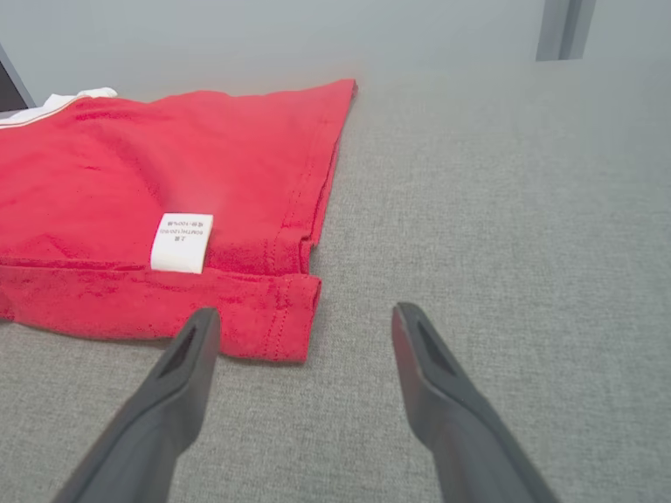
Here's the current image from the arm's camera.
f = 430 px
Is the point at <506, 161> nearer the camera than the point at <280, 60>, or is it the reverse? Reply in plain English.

The nearer one is the point at <506, 161>.

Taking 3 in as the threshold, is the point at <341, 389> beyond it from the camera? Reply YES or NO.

YES.

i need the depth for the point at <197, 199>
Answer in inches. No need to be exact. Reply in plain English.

Approximately 10 in.

